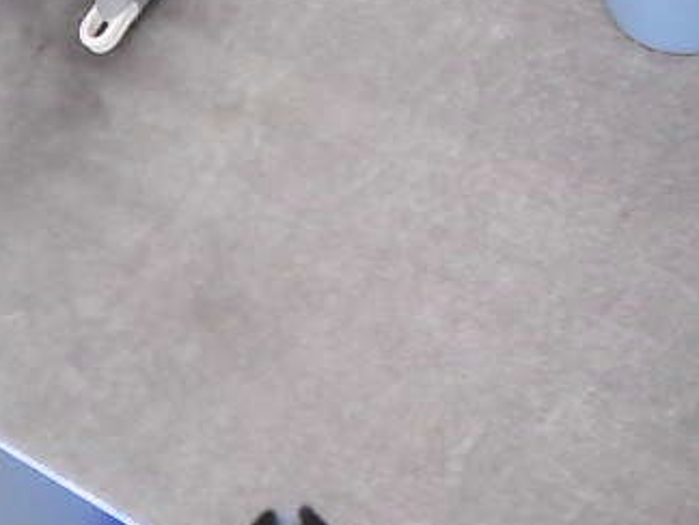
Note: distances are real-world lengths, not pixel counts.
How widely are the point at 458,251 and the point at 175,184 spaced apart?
4.41 inches

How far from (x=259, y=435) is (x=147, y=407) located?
0.044m

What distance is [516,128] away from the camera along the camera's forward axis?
1.153 feet

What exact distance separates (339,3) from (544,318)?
5.89 inches

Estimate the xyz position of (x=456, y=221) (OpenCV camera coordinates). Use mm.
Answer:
(37, -14, 343)

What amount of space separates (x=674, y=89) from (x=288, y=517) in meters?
0.195

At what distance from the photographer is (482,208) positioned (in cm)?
34.3

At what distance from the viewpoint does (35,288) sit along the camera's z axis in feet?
1.207

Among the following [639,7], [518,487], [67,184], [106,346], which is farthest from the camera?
[67,184]

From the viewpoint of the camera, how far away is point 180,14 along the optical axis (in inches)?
15.78

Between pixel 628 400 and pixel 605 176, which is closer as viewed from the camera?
pixel 628 400

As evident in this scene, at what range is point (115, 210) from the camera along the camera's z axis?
37.4 centimetres

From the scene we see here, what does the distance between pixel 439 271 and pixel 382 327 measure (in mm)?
27

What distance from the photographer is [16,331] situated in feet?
1.191

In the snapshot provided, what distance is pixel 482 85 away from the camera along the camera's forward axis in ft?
1.183

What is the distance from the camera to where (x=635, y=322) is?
0.318 meters

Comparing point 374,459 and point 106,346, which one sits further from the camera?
point 106,346

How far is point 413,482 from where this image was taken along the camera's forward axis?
31.3 cm

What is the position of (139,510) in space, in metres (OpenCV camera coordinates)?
(-0.073, 0.086, 0.327)

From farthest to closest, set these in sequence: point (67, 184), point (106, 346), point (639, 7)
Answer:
point (67, 184) > point (106, 346) > point (639, 7)

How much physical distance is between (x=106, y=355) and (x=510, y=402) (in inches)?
5.75

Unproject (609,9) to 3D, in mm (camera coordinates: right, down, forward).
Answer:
(90, -87, 357)
